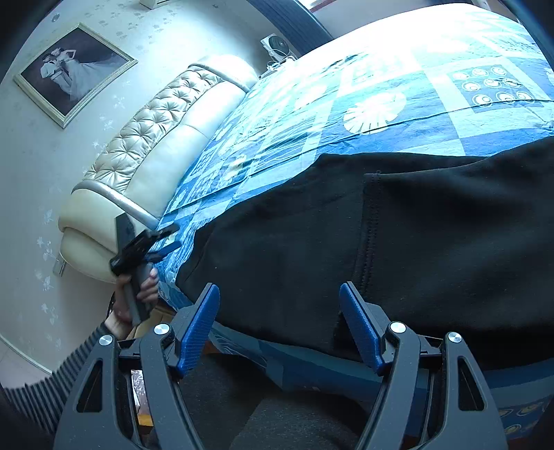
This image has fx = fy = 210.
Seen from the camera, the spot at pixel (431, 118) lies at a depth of 193 mm.
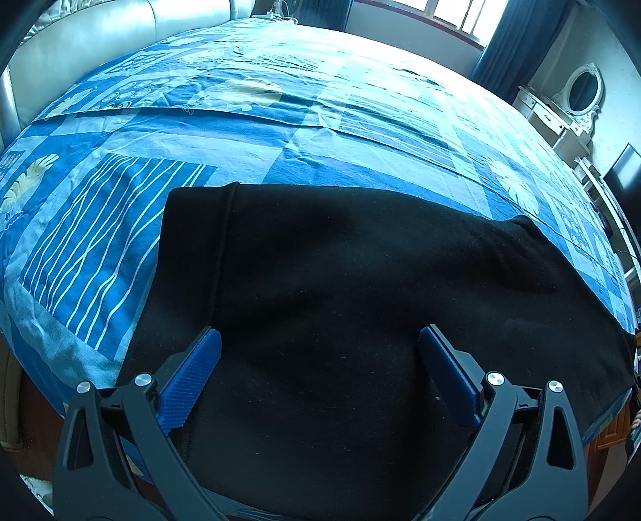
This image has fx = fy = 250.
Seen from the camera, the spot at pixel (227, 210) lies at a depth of 124 mm.
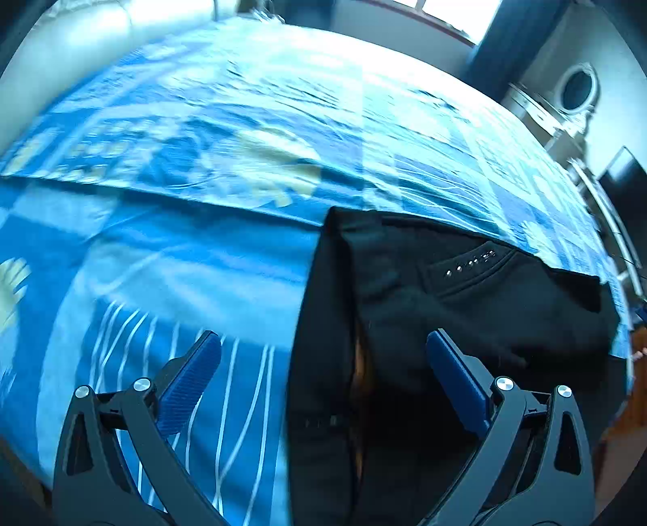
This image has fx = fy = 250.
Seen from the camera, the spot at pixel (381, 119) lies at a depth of 331 mm.
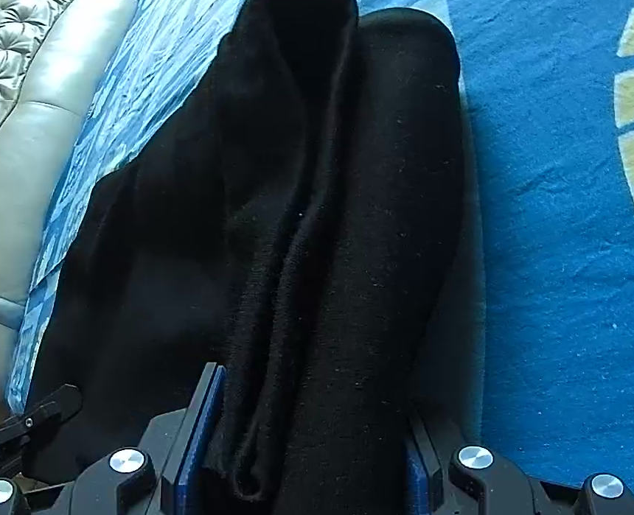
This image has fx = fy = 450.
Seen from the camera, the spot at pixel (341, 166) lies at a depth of 110 mm.
